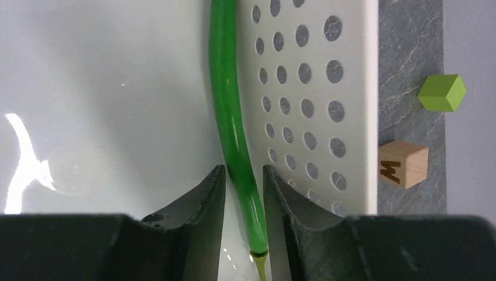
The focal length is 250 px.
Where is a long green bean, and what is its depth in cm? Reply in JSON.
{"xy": [228, 105], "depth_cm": 13.4}
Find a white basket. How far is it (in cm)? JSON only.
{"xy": [327, 88], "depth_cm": 9.6}
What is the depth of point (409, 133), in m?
0.244
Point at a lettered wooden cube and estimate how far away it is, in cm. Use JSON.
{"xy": [404, 164], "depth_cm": 20.1}
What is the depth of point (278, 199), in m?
0.093
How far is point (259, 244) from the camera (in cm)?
15.9
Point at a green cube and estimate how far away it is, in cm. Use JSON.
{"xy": [443, 93], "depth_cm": 22.1}
